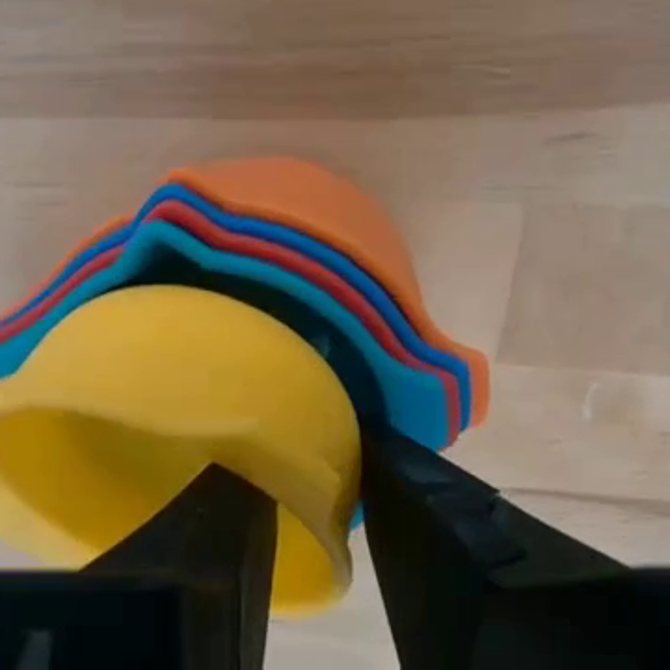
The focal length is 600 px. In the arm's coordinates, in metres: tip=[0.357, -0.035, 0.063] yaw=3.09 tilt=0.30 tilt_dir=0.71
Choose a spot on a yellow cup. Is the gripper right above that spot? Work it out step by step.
Yellow cup: at (160, 419)
Spot straight below the gripper: (323, 440)
Error right in the picture ≈ -0.022 m
Error up in the picture ≈ 0.018 m
Picture right, in the arm's axes = (cos(yaw), sin(yaw)) = (cos(3.09), sin(3.09)) = (-0.999, 0.052)
Picture up, in the arm's axes = (-sin(yaw), cos(yaw)) = (-0.052, -0.999)
Move = error right · picture right + error up · picture up = -0.022 · (-0.999, 0.052) + 0.018 · (-0.052, -0.999) = (0.021, -0.019) m
Goal = tip + move = (0.357, -0.035) + (0.021, -0.019) = (0.378, -0.054) m
Distance to move = √(0.021² + (-0.019)²) = 0.028 m
Lined up (within 0.02 m)? 0.028 ≥ 0.02, so no
